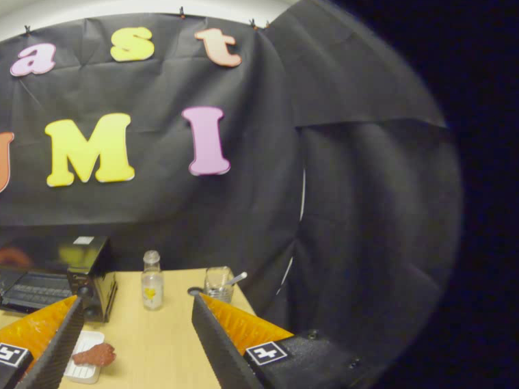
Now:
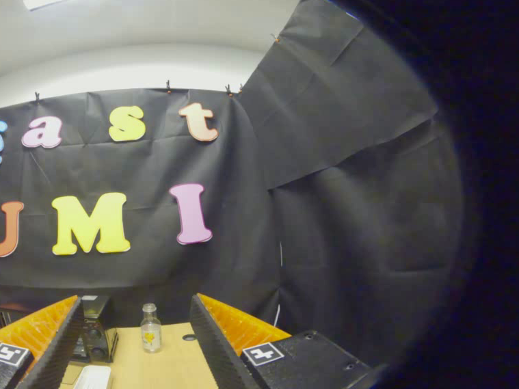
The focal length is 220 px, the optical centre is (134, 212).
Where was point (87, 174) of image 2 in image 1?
[85, 96]
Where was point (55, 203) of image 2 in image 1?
[48, 129]
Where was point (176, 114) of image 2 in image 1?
[192, 37]
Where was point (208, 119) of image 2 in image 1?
[229, 46]
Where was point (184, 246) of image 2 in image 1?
[197, 177]
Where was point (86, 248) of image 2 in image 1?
[84, 177]
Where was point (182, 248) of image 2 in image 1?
[195, 179]
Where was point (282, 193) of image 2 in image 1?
[312, 134]
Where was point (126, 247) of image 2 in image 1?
[129, 175]
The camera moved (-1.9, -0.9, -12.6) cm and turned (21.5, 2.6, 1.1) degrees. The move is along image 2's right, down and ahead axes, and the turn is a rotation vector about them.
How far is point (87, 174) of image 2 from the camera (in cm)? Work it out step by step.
Same point in image 1: (85, 96)
Lens distortion: too large to triangulate
Estimated depth ≈ 100.7 cm
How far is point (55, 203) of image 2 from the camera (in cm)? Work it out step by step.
Same point in image 1: (48, 129)
Lens distortion: too large to triangulate
Estimated depth ≈ 97.0 cm
